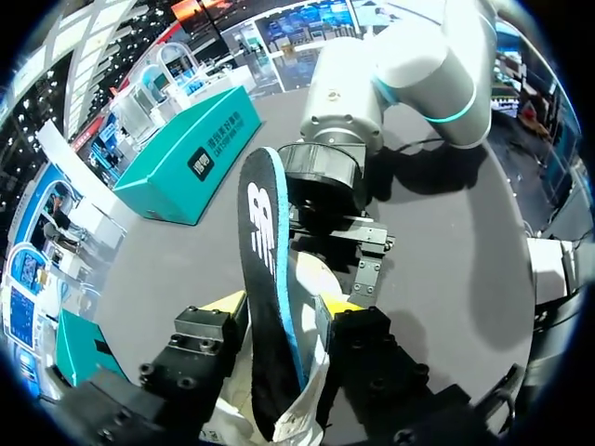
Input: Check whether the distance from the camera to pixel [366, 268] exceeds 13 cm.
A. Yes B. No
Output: A
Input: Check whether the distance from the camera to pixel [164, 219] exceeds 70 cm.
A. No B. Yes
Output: A
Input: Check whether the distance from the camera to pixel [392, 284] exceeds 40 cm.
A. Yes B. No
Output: B
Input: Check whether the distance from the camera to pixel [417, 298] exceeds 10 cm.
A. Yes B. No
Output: A
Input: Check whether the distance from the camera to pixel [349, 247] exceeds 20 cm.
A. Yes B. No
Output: A
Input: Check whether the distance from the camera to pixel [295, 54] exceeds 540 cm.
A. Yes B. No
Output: B
